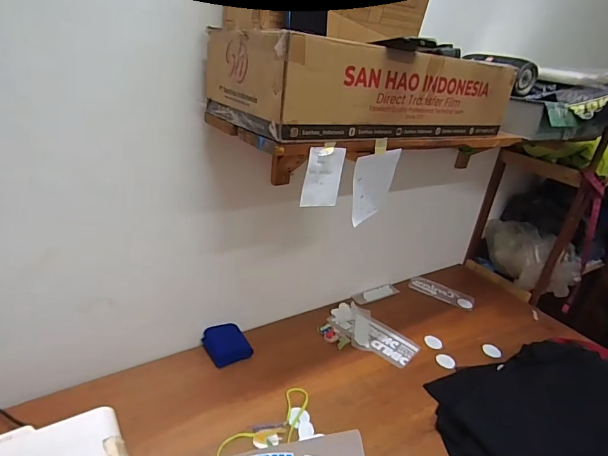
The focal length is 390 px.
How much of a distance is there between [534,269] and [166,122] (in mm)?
1395

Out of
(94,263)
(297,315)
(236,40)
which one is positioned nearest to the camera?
(236,40)

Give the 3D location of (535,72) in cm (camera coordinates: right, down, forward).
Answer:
(61.0, -40.9, 102.5)

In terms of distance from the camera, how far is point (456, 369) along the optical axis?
115.5cm

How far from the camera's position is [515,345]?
4.214 ft

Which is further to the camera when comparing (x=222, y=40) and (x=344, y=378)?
(x=344, y=378)

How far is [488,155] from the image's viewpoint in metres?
1.524

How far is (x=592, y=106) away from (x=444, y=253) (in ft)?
2.819

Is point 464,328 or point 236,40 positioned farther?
point 464,328

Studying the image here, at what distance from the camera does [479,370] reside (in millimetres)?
1115

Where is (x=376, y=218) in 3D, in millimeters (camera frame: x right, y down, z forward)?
(259, -35, 1394)

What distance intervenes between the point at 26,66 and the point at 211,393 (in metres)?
0.788

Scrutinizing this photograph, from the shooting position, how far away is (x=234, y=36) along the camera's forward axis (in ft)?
2.149

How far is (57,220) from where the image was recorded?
31.90 inches

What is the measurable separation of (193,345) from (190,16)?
819 mm

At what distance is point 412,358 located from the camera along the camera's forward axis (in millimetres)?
1169

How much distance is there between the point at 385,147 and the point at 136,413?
80.0cm

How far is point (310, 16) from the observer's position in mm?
622

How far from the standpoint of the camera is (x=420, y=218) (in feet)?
4.966

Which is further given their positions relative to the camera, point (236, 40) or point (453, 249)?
point (453, 249)

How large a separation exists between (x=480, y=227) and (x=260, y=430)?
131.3 cm

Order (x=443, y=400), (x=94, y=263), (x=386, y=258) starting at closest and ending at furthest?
(x=94, y=263) → (x=443, y=400) → (x=386, y=258)

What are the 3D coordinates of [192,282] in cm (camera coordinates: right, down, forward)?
(-30.1, 14.8, 104.8)
